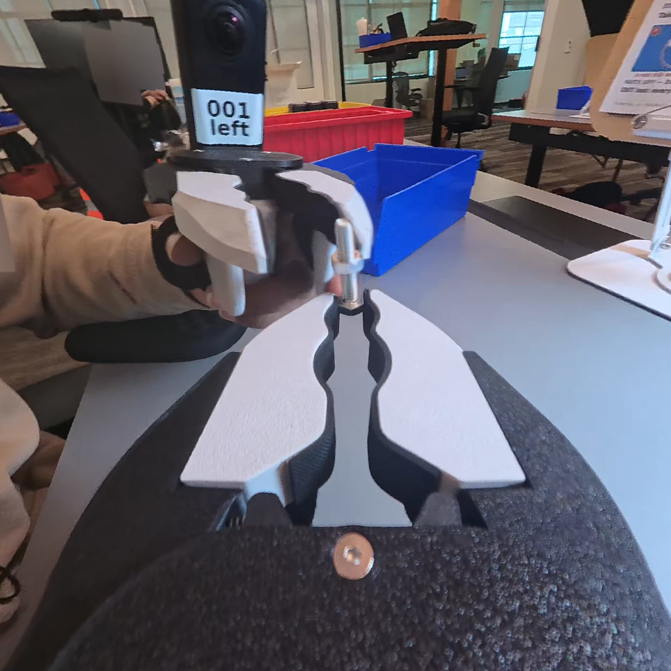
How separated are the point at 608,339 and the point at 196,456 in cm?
36.4

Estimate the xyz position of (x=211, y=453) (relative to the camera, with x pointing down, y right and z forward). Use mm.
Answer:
(23, -24, 71)

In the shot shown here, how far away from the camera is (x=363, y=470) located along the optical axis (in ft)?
0.756

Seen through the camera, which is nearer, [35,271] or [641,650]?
[641,650]

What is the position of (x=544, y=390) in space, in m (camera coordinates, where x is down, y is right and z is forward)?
(0.043, 0.168, 0.264)

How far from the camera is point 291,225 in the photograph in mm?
186

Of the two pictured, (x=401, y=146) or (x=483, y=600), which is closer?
(x=483, y=600)

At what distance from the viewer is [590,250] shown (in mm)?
436

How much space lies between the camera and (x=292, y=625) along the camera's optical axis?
0.149ft

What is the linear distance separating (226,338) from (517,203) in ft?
1.868

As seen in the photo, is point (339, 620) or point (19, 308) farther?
point (19, 308)

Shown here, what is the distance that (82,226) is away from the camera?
1.075 feet

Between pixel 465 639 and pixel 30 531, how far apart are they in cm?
30.7

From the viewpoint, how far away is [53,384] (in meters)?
0.438

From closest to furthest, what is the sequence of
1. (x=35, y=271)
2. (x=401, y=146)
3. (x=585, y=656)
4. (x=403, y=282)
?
(x=585, y=656)
(x=35, y=271)
(x=403, y=282)
(x=401, y=146)

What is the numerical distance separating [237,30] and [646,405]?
35.9 centimetres

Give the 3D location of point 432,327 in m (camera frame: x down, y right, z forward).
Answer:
(-0.003, 0.031, 0.104)

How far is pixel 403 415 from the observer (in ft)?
0.252

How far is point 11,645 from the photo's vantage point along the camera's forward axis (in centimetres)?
18.2

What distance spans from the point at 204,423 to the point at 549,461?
2.82 inches

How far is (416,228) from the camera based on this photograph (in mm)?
446

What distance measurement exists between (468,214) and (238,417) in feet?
1.995

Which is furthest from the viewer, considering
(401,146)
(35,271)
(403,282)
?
(401,146)
